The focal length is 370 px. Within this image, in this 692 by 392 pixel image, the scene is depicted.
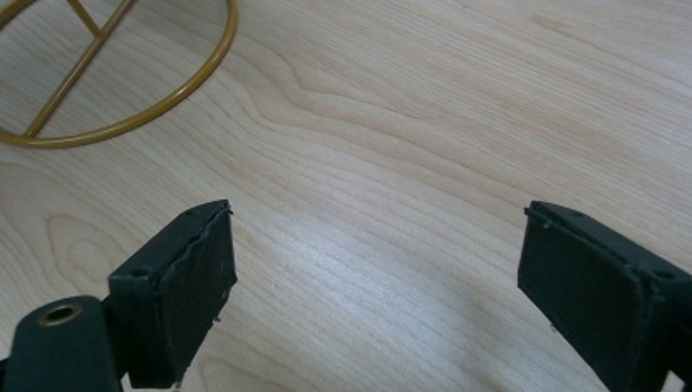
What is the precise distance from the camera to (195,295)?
0.246 feet

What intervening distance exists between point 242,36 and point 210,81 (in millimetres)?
36

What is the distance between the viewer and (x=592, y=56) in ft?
0.58

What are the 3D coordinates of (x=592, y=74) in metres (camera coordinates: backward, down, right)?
(-0.170, -0.057, 0.116)

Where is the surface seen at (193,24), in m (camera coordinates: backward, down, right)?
(-0.212, -0.101, -0.089)

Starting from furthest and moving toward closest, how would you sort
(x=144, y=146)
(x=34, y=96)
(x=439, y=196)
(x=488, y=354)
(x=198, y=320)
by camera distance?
(x=34, y=96)
(x=144, y=146)
(x=439, y=196)
(x=488, y=354)
(x=198, y=320)

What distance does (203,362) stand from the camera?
0.12 m

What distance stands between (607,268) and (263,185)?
4.82 inches

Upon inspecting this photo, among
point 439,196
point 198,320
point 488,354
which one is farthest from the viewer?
point 439,196

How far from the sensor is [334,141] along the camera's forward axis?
163mm

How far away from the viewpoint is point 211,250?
0.08m

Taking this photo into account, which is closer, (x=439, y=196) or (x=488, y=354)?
(x=488, y=354)

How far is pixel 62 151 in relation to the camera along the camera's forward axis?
6.81 inches

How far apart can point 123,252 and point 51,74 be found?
130 mm

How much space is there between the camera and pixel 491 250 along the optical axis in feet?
0.44

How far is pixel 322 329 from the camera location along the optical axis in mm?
125

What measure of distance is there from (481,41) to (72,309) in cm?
19.8

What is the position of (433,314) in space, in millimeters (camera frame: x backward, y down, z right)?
(-125, 41, 30)

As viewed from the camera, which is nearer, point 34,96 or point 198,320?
point 198,320

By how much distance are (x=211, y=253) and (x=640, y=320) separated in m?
0.09

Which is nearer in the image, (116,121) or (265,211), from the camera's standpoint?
(265,211)

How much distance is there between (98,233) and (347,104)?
0.12 m

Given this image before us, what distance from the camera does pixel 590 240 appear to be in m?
0.07
